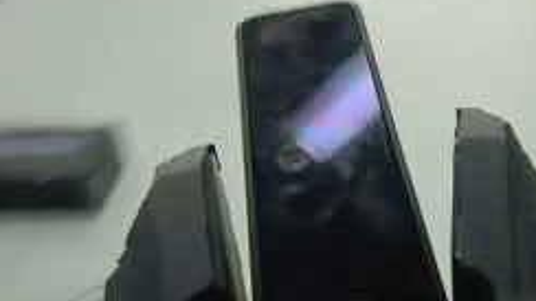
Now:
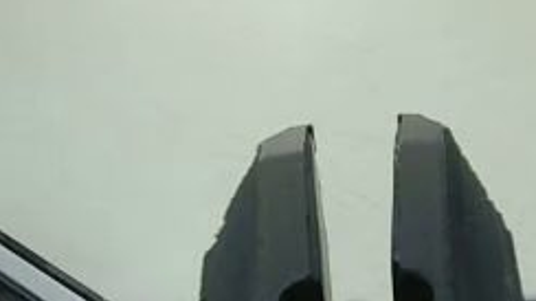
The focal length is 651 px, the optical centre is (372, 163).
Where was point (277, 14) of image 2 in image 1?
[437, 118]
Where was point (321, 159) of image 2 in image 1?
hidden
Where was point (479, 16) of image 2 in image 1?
out of view
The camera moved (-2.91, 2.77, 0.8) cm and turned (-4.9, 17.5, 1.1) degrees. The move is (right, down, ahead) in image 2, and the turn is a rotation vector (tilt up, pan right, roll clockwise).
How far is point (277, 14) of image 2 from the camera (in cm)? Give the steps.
Same point in image 1: (437, 118)
Lens distortion: small
Without the rotation = (437, 118) rotated by (4.9, -17.5, -1.1) degrees = (234, 61)
Disparity in y = 61 - 14 = 47 px
Pixels from centre = 61 - 163 = -102 px
Depth = (focal length × move down - pixels from centre × move ahead) / disparity = (651 × 2.77 - (-102) × 0.8) / 47 = (1803.27 - (-81.6)) / 47 = 1884.87 / 47 = 40.1 cm
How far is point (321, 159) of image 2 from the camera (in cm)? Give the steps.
Same point in image 1: hidden, so can't triangulate
Estimated depth ≈ 30.3 cm
